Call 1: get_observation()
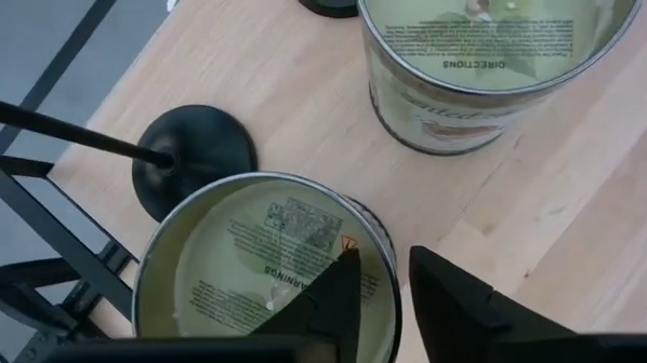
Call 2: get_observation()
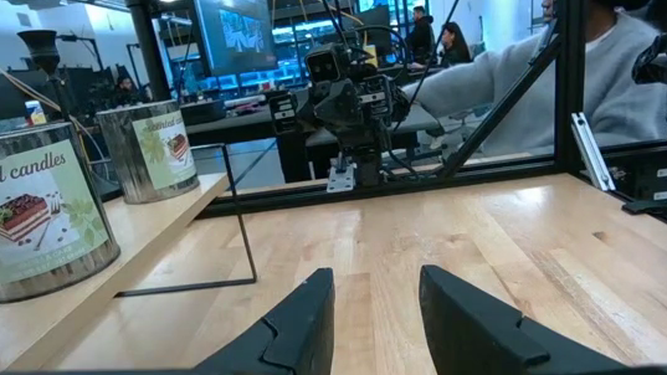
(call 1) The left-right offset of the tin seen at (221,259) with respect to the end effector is 5.1 centimetres to the left.
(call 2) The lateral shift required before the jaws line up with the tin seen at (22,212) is 17.6 centimetres to the left.
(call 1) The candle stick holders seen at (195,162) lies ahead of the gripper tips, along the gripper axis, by 7.7 centimetres.
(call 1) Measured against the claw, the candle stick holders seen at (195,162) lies left.
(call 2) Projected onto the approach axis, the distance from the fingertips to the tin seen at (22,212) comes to 9.9 centimetres.
